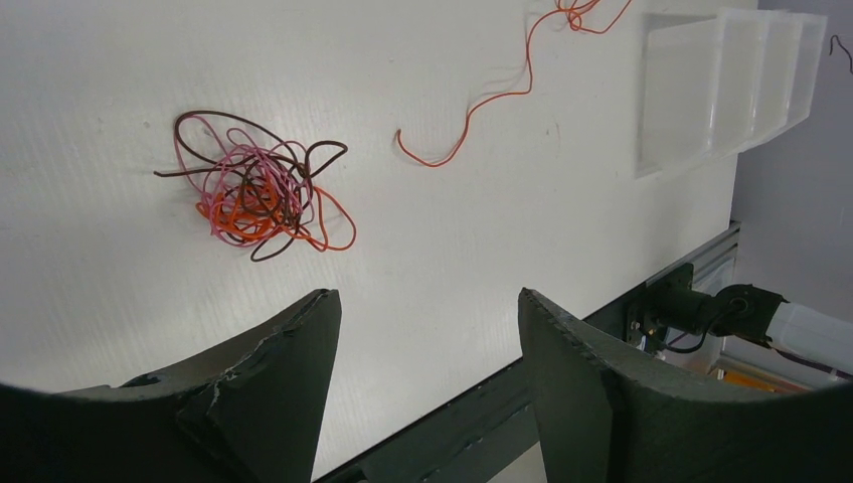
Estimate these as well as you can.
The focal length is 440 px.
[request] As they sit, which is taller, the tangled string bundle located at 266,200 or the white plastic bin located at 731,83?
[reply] The white plastic bin.
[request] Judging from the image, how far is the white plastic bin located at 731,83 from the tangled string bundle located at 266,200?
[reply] 55.3 centimetres.
